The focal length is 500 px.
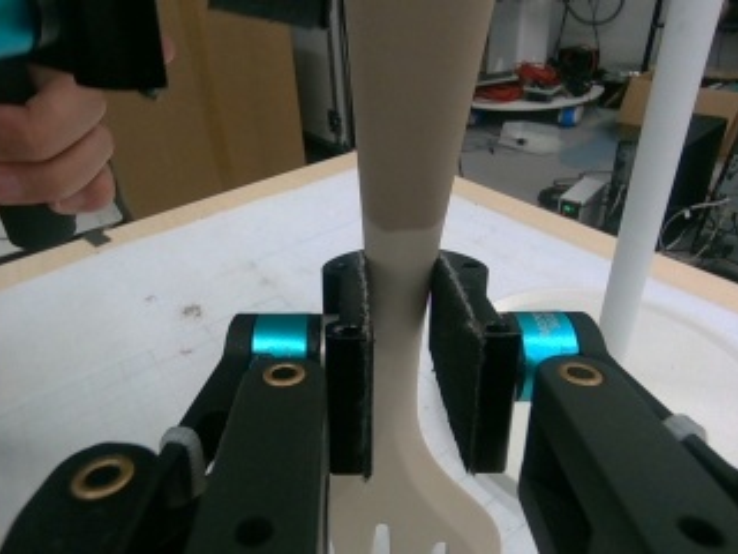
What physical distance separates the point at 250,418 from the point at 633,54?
3.518 meters

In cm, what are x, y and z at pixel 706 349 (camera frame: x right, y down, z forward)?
(22.9, 4.9, 34.8)

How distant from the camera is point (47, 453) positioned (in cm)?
32.0

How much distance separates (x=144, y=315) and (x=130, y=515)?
1.425ft

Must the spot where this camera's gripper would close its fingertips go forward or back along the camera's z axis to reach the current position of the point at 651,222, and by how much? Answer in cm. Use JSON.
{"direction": "forward", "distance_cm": 15.1}

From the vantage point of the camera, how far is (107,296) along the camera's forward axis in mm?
473

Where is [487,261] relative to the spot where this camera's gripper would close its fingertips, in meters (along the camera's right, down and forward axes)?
(0.108, -0.021, 0.369)

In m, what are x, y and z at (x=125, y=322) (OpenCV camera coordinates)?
(-0.216, 0.040, 0.435)

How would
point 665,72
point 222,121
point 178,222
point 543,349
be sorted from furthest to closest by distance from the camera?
point 222,121, point 178,222, point 665,72, point 543,349

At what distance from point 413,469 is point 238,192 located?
621 millimetres

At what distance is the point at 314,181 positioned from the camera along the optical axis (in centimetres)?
70.6

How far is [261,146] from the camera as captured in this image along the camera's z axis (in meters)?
1.957

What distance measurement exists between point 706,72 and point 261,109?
210.2cm

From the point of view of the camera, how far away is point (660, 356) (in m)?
0.345

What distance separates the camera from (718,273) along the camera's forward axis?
152.0 cm

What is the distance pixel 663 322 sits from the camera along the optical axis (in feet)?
1.231

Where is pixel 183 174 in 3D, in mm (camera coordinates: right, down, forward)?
(-692, -382, 1835)

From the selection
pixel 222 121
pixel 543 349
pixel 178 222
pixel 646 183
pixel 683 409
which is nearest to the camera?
pixel 543 349

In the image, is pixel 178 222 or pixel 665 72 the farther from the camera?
pixel 178 222

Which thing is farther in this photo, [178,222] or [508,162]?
[508,162]

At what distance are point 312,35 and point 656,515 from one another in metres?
2.345

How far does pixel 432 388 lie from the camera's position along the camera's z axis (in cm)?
34.8

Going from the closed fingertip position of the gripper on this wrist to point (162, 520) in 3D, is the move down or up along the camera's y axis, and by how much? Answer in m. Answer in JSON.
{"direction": "down", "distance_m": 0.019}

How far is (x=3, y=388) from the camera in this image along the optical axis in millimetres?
373

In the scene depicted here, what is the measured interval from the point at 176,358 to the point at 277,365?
355 millimetres

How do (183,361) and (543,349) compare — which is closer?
(543,349)

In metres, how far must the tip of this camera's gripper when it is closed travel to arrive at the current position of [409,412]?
0.029
